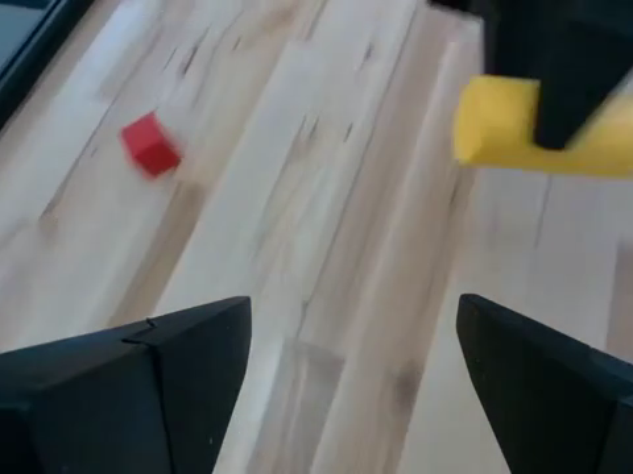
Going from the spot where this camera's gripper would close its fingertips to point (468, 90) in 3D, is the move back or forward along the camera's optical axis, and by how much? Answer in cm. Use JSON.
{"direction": "forward", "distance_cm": 4.1}

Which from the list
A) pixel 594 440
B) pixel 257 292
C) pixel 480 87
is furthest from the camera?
pixel 257 292

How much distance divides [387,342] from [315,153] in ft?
0.474

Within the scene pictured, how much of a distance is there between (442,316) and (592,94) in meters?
0.152

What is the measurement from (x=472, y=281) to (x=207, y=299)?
0.168 meters

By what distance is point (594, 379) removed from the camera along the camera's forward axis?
63 mm

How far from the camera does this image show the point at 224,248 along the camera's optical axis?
0.294 meters

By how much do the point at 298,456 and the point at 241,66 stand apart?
29.9 cm

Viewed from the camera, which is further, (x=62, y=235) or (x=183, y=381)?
(x=62, y=235)

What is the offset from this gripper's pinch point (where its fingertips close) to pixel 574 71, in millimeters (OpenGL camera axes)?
(69, 71, -22)

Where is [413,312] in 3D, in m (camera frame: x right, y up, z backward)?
(0.058, -0.045, -0.255)

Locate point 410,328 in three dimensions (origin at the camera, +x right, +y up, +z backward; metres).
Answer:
(0.056, -0.054, -0.252)

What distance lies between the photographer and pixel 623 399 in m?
0.057

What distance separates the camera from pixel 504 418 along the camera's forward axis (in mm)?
85

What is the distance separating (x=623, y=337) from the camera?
0.757 ft

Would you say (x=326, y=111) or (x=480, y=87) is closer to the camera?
(x=480, y=87)

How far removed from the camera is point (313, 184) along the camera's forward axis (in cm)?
30.2

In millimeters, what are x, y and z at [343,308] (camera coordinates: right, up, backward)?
(17, -44, -263)

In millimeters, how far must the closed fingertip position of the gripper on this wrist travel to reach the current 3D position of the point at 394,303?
156

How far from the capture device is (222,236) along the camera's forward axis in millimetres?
298

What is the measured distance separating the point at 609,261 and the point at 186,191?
0.282 meters

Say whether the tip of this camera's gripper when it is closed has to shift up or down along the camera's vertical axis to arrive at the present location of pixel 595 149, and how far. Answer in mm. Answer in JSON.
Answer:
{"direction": "up", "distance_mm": 50}

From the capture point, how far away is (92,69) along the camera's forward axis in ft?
1.286

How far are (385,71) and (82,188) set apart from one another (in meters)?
0.256

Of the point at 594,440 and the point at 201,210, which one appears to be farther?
the point at 201,210

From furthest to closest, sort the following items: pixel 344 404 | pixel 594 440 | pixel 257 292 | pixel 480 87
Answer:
pixel 257 292 → pixel 344 404 → pixel 480 87 → pixel 594 440

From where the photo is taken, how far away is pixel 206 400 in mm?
76
